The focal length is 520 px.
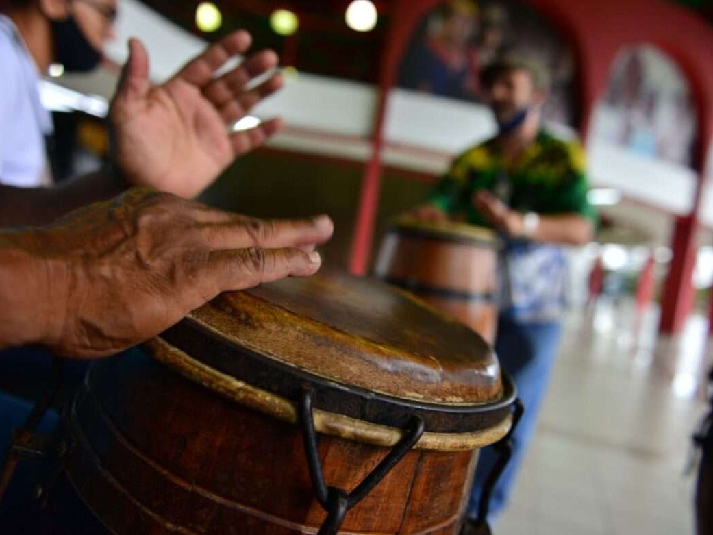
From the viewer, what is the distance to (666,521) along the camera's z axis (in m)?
2.39

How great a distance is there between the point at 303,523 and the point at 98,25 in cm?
164

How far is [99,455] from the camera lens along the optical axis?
577 millimetres

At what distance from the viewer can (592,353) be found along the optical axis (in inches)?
287

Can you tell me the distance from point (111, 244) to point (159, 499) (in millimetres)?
266

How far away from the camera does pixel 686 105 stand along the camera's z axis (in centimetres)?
1196

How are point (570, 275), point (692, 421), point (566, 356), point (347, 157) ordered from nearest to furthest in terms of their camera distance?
point (570, 275) < point (692, 421) < point (566, 356) < point (347, 157)

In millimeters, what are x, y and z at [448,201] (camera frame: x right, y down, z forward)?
(405, -293, 2304)

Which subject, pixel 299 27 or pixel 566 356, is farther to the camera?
pixel 299 27

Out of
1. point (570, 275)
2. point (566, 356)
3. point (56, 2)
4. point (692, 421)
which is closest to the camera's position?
point (56, 2)

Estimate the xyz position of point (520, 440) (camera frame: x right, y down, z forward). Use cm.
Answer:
(61, 64, 192)

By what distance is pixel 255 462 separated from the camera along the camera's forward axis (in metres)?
0.53

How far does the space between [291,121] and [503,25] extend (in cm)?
421

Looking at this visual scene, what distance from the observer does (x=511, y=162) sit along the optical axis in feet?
6.89

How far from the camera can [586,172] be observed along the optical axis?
2.02 meters

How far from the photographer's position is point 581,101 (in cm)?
982

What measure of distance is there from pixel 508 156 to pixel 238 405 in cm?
186

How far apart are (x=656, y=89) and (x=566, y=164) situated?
11.5 metres

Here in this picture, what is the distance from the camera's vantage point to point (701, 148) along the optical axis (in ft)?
40.0

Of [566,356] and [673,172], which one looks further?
[673,172]

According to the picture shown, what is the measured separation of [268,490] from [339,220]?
1181 centimetres

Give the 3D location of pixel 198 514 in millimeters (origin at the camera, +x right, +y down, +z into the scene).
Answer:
(-159, 248, 524)

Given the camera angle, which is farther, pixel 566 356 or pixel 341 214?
pixel 341 214
